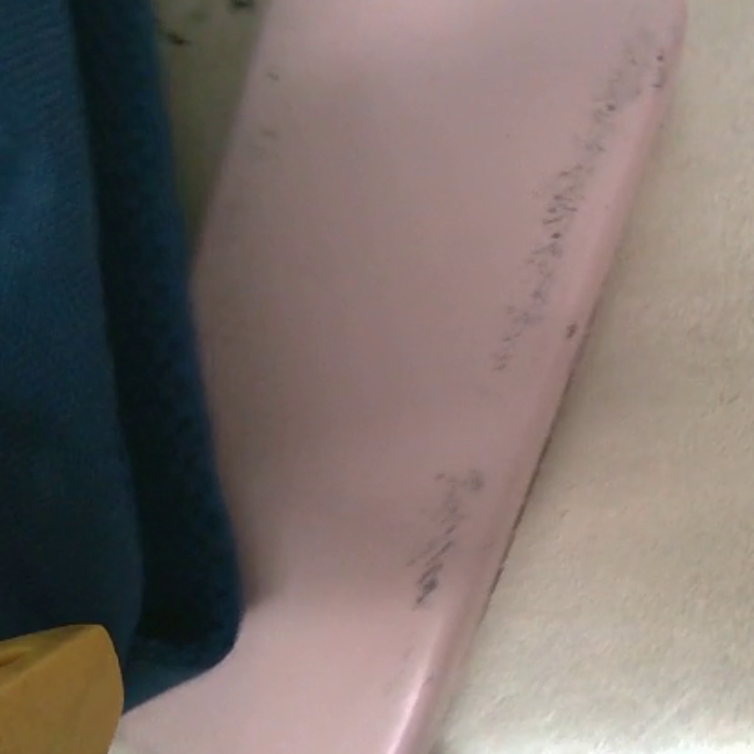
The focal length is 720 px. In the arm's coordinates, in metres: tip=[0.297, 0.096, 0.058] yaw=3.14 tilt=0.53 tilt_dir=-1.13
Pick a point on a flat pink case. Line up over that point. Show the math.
Flat pink case: at (419, 337)
Spot straight below the gripper: (534, 581)
Gap right in the picture ≈ -0.013 m
Gap up in the picture ≈ 0.045 m
Picture right, in the arm's axes = (cos(yaw), sin(yaw)) = (cos(3.14), sin(3.14)) = (-1.000, 0.002)
Picture up, in the arm's axes = (-sin(yaw), cos(yaw)) = (-0.002, -1.000)
Move = gap right × picture right + gap up × picture up = -0.013 × (-1.000, 0.002) + 0.045 × (-0.002, -1.000) = (0.013, -0.045) m
New position = tip + move = (0.297, 0.096) + (0.013, -0.045) = (0.310, 0.051) m
Distance to move = √(0.013² + (-0.045)²) = 0.047 m
Lined up to begin with (within 0.02 m)? 0.047 ≥ 0.02, so no
